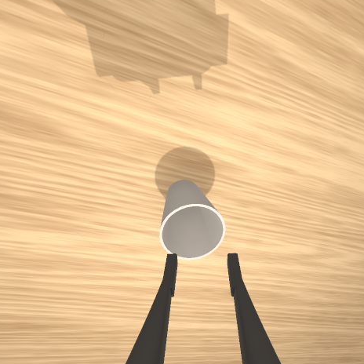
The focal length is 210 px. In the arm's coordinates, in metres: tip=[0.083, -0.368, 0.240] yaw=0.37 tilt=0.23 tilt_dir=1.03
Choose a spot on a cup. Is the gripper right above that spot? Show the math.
Cup: at (190, 223)
Going straight down, the gripper lands at: (176, 164)
Offset right in the image ≈ 0.013 m
Offset up in the image ≈ -0.080 m
Image right, in the arm's axes = (cos(yaw), sin(yaw)) = (cos(0.37), sin(0.37)) = (0.932, 0.362)
Image up, in the arm's axes = (-sin(yaw), cos(yaw)) = (-0.362, 0.932)
Move = offset right * image right + offset up * image up = 0.013 * (0.932, 0.362) + (-0.080) * (-0.362, 0.932) = (0.041, -0.070) m
Goal = tip + move = (0.083, -0.368) + (0.041, -0.070) = (0.124, -0.438) m
Distance to move = sqrt(0.041^2 + (-0.070)^2) = 0.081 m
Lined up (within 0.02 m)? 0.081 >= 0.02, so no
